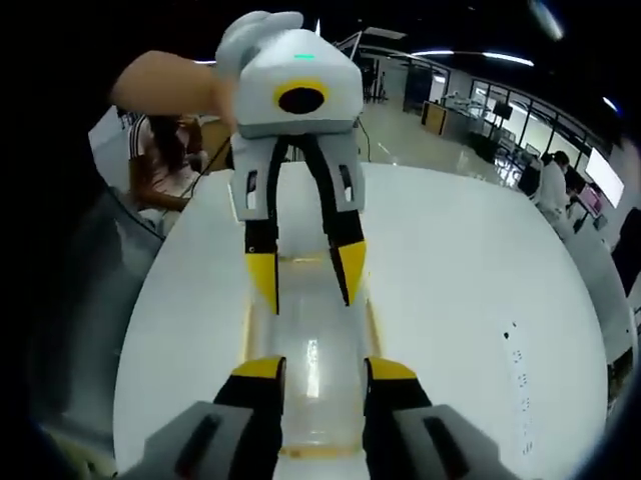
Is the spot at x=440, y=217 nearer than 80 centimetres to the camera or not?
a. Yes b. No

a. Yes

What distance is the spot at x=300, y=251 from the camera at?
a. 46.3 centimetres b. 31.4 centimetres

b. 31.4 centimetres

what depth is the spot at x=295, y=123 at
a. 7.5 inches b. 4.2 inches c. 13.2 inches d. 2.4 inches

b. 4.2 inches

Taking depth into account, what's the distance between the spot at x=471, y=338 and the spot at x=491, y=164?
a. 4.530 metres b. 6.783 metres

a. 4.530 metres

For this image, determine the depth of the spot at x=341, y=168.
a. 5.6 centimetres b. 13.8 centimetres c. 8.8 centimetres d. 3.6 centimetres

b. 13.8 centimetres

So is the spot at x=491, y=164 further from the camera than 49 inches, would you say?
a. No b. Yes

b. Yes

